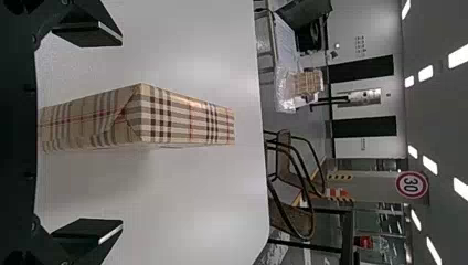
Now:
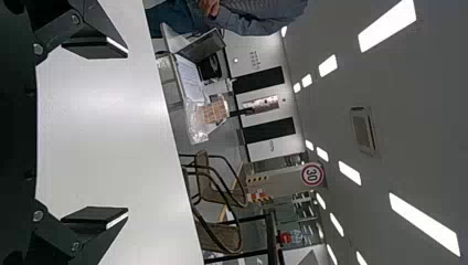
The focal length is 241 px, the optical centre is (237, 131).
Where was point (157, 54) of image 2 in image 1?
[255, 12]
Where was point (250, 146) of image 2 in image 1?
[337, 141]
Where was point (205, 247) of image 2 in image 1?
[274, 224]
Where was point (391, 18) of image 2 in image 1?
out of view
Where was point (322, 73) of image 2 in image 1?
[452, 64]
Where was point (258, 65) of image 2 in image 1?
[364, 53]
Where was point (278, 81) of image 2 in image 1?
[386, 72]
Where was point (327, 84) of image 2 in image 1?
[455, 78]
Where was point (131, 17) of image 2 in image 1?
out of view
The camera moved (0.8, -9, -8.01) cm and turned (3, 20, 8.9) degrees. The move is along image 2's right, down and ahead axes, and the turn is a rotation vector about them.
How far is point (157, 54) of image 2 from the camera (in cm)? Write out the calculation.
Match in image 1: (255, 12)
Lens distortion: small
Without the rotation = (255, 12) rotated by (-3, -20, -8.9) degrees = (151, 27)
Disparity in y = 27 - 54 = -27 px
Pixels from centre = 27 - 131 = -104 px
Depth = (focal length × move down - pixels from centre × move ahead) / disparity = (241 × (-9) - (-104) × (-8.01)) / (-27) = (-2169 - 833.04) / (-27) = -3002.04 / (-27) = 111.2 cm
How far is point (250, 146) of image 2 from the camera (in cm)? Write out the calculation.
Match in image 1: (337, 141)
Lens distortion: small
Without the rotation = (337, 141) rotated by (-3, -20, -8.9) degrees = (249, 144)
Disparity in y = 144 - 146 = -2 px, too small to triangulate
Estimated depth ≈ 964.3 cm
